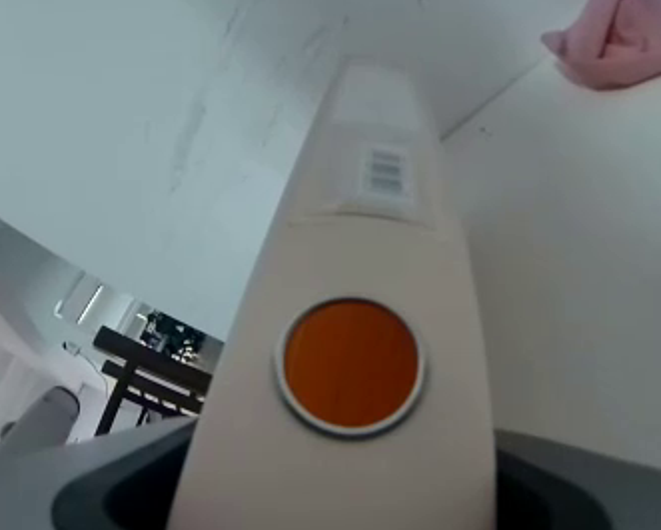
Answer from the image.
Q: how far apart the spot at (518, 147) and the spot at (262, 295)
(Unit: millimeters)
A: 288 mm
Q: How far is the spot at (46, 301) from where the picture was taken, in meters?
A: 3.279 m
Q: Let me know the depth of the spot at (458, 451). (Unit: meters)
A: 0.064 m
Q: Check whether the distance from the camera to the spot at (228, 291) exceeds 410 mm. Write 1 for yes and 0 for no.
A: 1
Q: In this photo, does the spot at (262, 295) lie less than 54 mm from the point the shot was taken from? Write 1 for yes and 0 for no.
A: 0
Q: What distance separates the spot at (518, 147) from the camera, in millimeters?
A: 256 mm
